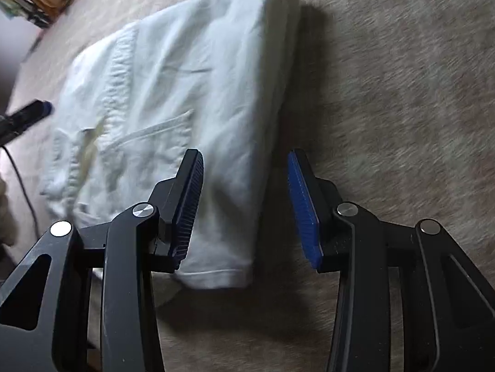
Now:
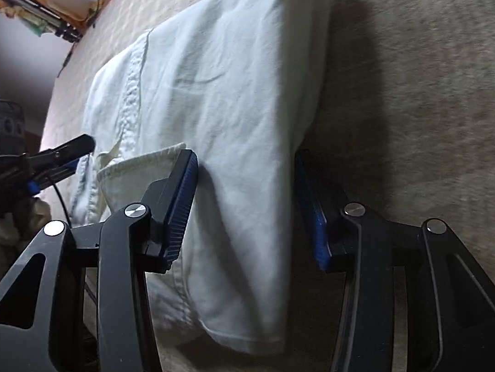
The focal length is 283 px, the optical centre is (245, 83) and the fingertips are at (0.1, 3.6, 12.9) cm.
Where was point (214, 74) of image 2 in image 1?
[199, 68]
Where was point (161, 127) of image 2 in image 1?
[148, 107]
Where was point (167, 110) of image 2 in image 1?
[153, 92]
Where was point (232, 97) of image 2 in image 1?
[216, 90]
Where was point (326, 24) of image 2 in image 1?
[295, 28]
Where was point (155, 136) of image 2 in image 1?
[143, 115]
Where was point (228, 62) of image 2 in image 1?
[215, 61]
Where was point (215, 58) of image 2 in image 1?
[202, 55]
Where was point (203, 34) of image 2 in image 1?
[192, 31]
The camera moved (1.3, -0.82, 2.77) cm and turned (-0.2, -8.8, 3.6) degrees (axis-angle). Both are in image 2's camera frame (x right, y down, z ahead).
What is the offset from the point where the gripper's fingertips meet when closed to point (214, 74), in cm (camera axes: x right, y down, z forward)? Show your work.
In image 1: (199, 68)
Lens distortion: small
With the camera's turn undone = (199, 68) rotated by (0.2, 8.8, -3.6) degrees = (242, 69)
Parallax in x = 242 − 214 = 28 px
Pixels from centre = 242 − 245 = -3 px
Depth = (focal length × move right − pixels from centre × move ahead) ÷ parallax = (283 × 1.3 − (-3) × 2.77) ÷ 28 = (367.9 − (-8.31)) ÷ 28 = 376.21 ÷ 28 = 13.4 cm
Right of the camera = (x − centre x) × depth ÷ focal length = (214 − 245) × 13.4 ÷ 283 = -1.5 cm
Down from the camera = (y − centre y) × depth ÷ focal length = (74 − 83) × 13.4 ÷ 283 = -0.4 cm
Offset = (right, down, depth) − fingertips = (-1.5, -0.4, 13.4) − (0.1, 3.6, 12.9) = (-1.6, -4.0, 0.5) cm
Is that point where the fingertips would close? no
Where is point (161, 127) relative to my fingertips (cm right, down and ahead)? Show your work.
In image 1: (148, 107)
Lens distortion: small
With the camera's turn undone = (148, 107) rotated by (0.2, 8.8, -3.6) degrees = (196, 110)
Parallax in x = 196 − 161 = 35 px
Pixels from centre = 196 − 245 = -49 px
Depth = (focal length × move right − pixels from centre × move ahead) ÷ parallax = (283 × 1.3 − (-49) × 2.77) ÷ 35 = (367.9 − (-135.73)) ÷ 35 = 503.63 ÷ 35 = 14.4 cm
Right of the camera = (x − centre x) × depth ÷ focal length = (161 − 245) × 14.4 ÷ 283 = -4.3 cm
Down from the camera = (y − centre y) × depth ÷ focal length = (127 − 83) × 14.4 ÷ 283 = 2.2 cm
Offset = (right, down, depth) − fingertips = (-4.3, 2.2, 14.4) − (0.1, 3.6, 12.9) = (-4.4, -1.4, 1.5) cm
Is that point where the fingertips would close? no
